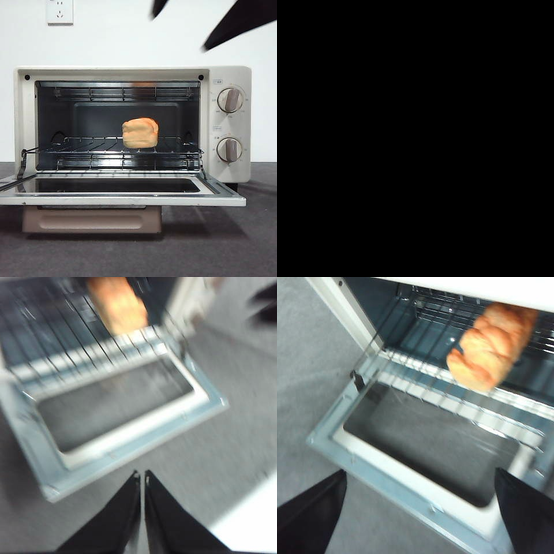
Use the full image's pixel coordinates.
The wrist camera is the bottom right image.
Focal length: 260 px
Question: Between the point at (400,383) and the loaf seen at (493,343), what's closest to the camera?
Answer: loaf seen at (493,343)

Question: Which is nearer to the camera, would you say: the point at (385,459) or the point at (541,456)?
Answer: point at (541,456)

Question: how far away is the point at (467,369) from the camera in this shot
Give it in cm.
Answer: 25.0

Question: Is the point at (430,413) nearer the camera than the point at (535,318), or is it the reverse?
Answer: point at (535,318)

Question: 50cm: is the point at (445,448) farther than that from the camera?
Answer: no

